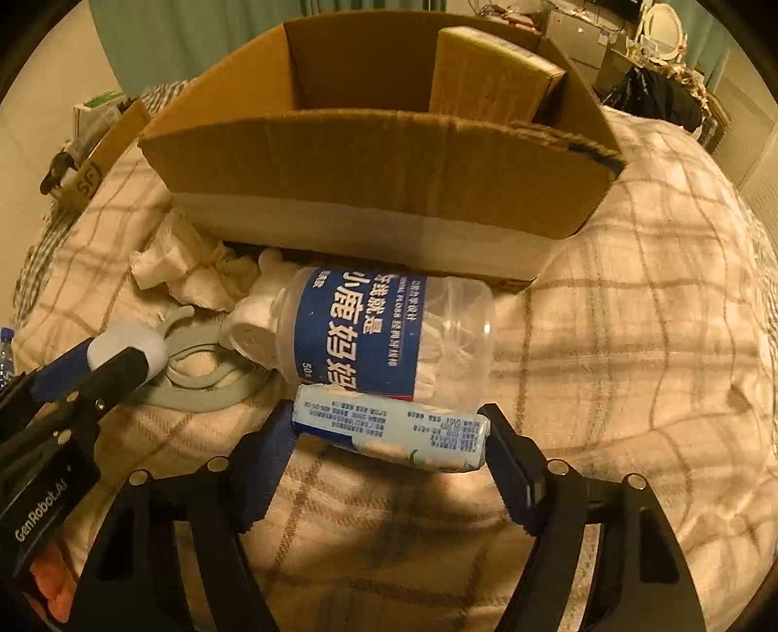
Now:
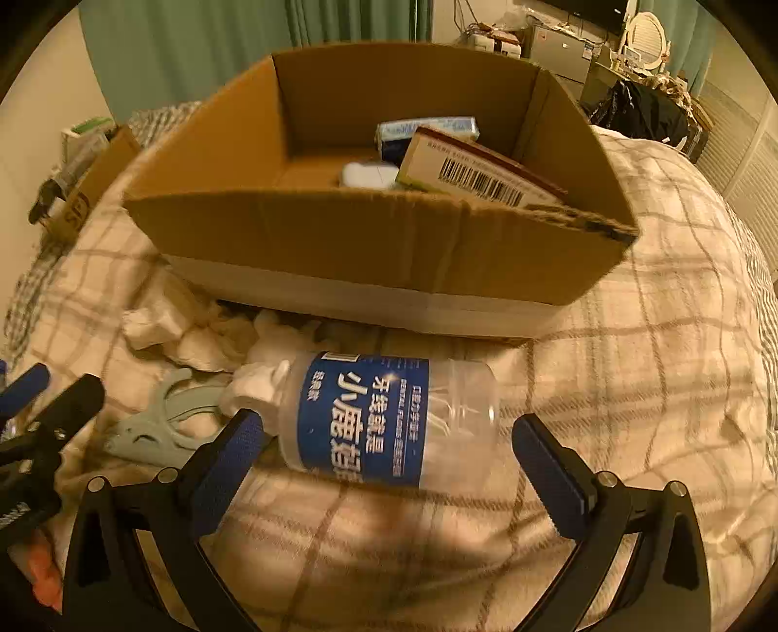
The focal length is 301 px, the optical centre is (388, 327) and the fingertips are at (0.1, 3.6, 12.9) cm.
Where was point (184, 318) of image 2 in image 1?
[190, 256]
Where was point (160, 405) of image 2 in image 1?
[160, 343]
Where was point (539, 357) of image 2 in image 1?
[538, 303]
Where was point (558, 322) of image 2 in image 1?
[556, 271]
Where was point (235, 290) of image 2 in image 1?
[240, 228]
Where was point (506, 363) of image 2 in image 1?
[504, 308]
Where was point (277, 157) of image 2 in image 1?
[286, 106]
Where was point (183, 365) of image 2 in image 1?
[186, 303]
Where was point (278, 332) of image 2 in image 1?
[280, 267]
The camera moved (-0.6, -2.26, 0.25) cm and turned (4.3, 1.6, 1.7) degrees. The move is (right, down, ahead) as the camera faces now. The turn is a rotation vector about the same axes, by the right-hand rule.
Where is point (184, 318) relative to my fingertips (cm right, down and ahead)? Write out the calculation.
In image 1: (190, 256)
Lens distortion: too large to triangulate
Depth by eye ≈ 13.8 cm
Right of the camera ≈ -11.3 cm
Down from the camera ≈ -0.5 cm
Offset = (right, down, depth) - fingertips = (-11.3, -0.5, 13.8) - (0.1, 3.6, 12.9) = (-11.4, -4.1, 0.9) cm
Would the fingertips close on that exact spot? no
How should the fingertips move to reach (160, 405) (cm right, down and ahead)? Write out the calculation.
In image 1: (160, 343)
Lens distortion: too large to triangulate
Depth by eye ≈ 14.2 cm
Right of the camera ≈ -14.2 cm
Down from the camera ≈ 4.9 cm
Offset = (right, down, depth) - fingertips = (-14.2, 4.9, 14.2) - (0.1, 3.6, 12.9) = (-14.3, 1.3, 1.3) cm
Would the fingertips close on that exact spot? no
